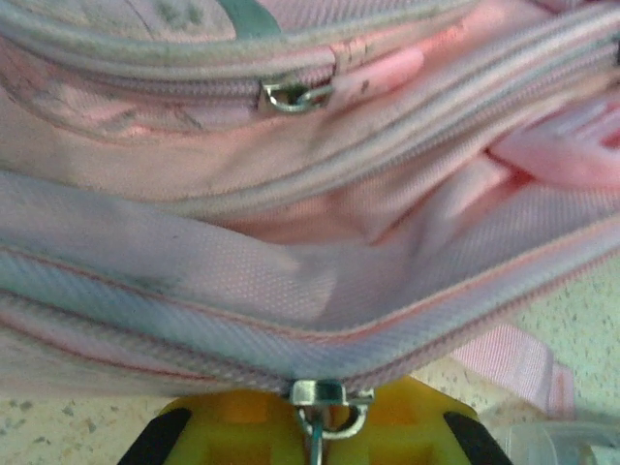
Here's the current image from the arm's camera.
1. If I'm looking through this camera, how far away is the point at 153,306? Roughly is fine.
8 centimeters.
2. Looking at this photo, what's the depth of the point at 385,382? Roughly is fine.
7 centimeters.
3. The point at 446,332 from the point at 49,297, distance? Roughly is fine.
8 centimeters.
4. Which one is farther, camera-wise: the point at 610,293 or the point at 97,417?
The point at 610,293.
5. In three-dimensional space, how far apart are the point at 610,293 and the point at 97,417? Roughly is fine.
26 centimeters.
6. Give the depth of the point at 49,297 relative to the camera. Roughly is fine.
8 centimeters.
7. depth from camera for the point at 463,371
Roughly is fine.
17 centimeters.
